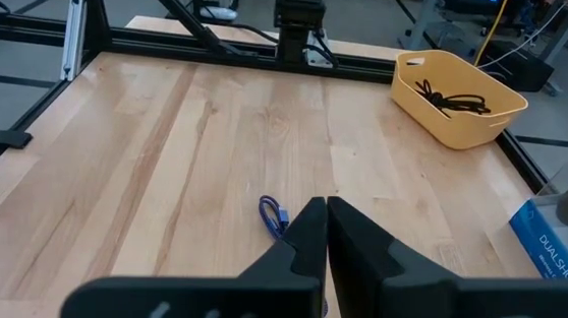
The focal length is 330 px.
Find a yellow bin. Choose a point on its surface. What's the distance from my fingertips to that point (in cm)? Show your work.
Where the fingertips would meet: pixel (324, 207), depth ≈ 10.9 cm
Yellow bin: pixel (464, 130), depth ≈ 48.7 cm
Ahead = object depth - fingertip depth = 48.7 - 10.9 = 37.8 cm
Right of the fingertips ≈ 24.6 cm
Down from the fingertips ≈ -5.1 cm
Total distance = √(ahead² + right² + down²) = √(37.8² + 24.6² + (-5.1)²) = 45.4 cm
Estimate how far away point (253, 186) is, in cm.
40.5
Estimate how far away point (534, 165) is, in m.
0.493
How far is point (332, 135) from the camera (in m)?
0.504
